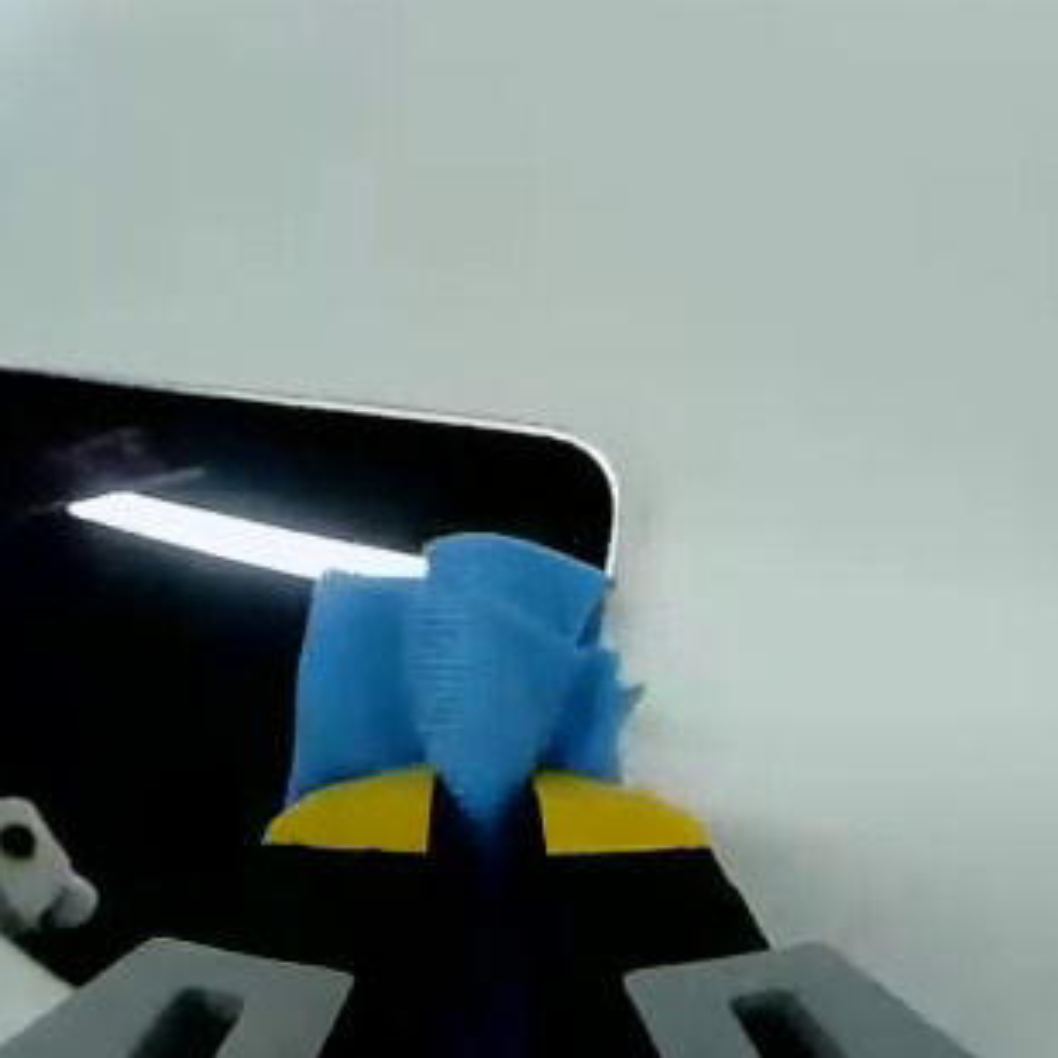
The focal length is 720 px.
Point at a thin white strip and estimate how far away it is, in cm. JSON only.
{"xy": [283, 551], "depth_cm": 15.6}
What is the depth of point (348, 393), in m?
0.174
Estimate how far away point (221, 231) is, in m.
0.210
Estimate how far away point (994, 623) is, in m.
0.117
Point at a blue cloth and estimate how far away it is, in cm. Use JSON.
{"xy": [472, 671], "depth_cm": 10.7}
